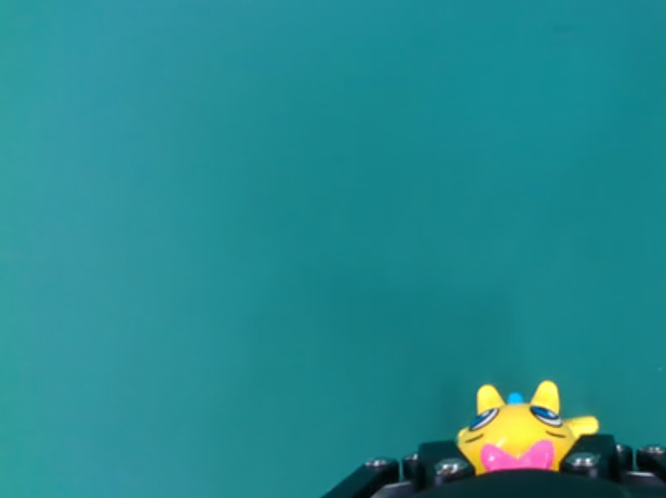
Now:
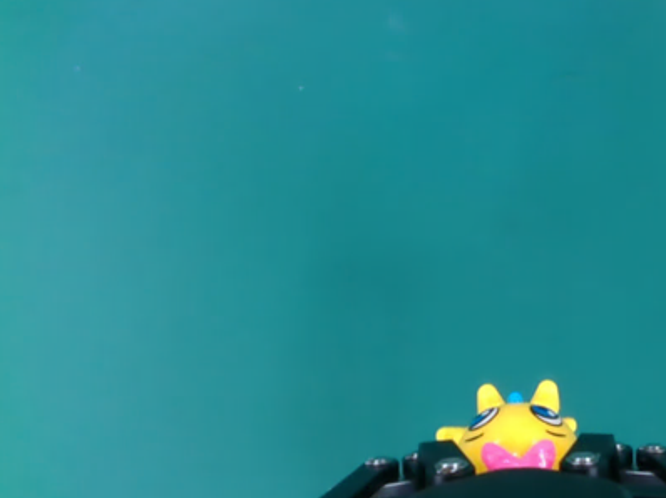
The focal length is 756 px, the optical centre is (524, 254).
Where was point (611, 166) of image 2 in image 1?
[609, 138]
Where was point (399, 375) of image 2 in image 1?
[312, 355]
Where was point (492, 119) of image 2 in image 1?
[473, 61]
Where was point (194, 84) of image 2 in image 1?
out of view
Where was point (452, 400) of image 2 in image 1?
[373, 395]
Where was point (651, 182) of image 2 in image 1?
[655, 165]
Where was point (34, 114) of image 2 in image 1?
out of view
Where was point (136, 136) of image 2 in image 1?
[45, 22]
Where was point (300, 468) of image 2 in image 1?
[175, 452]
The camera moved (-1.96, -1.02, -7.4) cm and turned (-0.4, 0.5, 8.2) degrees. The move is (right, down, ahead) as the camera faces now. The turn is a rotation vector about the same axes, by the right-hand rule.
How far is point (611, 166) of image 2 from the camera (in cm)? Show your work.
Match in image 1: (609, 138)
Lens distortion: small
Corrected for the turn = (609, 138) rotated by (0.4, -0.5, -8.2) degrees = (585, 122)
Shift in y = 122 - 166 = -44 px
Pixels from centre = 122 - 254 = -132 px
Depth = (focal length * move down - pixels from centre * move ahead) / shift = (756 * (-1.02) - (-132) * (-7.4)) / (-44) = (-771.12 - 976.8) / (-44) = -1747.92 / (-44) = 39.7 cm
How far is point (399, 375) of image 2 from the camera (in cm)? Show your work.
Match in image 1: (312, 355)
Lens distortion: small
Corrected for the turn = (312, 355) rotated by (0.4, -0.5, -8.2) degrees = (321, 380)
Shift in x = 321 - 399 = -78 px
Pixels from centre = 321 - 524 = -203 px
Depth = (focal length * move right - pixels from centre * move ahead) / shift = (756 * (-1.96) - (-203) * (-7.4)) / (-78) = (-1481.76 - 1502.2) / (-78) = -2983.96 / (-78) = 38.3 cm
